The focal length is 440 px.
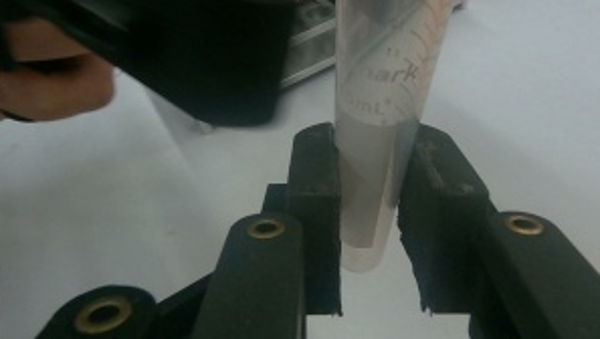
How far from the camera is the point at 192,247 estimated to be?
0.836 ft

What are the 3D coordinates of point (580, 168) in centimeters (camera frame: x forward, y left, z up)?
(24.1, -16.3, 0.1)

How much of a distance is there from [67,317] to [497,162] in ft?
0.81

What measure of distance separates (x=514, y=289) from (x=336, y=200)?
31 millimetres

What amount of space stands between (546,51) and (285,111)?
0.652 ft

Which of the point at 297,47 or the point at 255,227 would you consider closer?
the point at 255,227

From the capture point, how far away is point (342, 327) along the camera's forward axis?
0.21 metres

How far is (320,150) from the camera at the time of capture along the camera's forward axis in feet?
0.30

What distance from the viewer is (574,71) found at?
0.960 feet

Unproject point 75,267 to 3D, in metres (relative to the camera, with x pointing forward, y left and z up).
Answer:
(0.260, 0.126, -0.055)

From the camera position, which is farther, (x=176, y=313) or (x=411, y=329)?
(x=411, y=329)

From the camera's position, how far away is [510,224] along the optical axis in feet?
0.23

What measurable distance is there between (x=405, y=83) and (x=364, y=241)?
0.05m

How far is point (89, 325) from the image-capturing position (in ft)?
0.20

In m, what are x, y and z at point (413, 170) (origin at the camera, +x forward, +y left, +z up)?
(0.088, -0.023, 0.000)

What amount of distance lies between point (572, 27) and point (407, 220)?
324 mm

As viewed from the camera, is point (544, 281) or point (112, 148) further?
point (112, 148)

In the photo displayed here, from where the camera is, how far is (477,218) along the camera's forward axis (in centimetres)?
7.6

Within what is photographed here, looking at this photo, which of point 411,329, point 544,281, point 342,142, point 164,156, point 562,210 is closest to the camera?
point 544,281

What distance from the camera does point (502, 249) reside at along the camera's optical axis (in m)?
0.07

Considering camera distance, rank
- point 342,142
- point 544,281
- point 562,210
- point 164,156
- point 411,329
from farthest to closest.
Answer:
point 164,156, point 562,210, point 411,329, point 342,142, point 544,281

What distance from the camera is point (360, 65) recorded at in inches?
2.65
